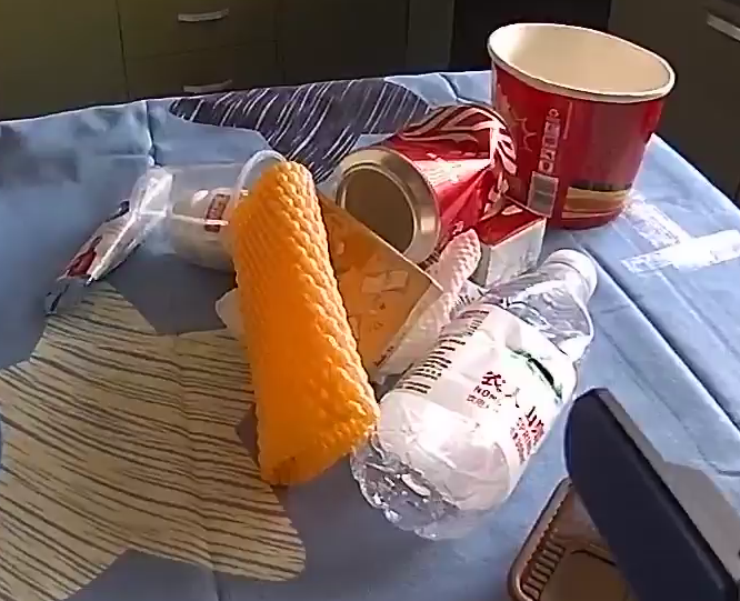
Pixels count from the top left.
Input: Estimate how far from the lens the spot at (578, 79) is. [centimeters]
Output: 46 centimeters
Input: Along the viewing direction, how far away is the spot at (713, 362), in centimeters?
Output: 36 centimeters
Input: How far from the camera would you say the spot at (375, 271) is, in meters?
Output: 0.31 meters
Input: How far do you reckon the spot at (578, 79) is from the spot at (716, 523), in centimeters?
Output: 44 centimeters
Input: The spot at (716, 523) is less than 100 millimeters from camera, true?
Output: yes
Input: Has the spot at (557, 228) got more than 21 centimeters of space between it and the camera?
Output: yes
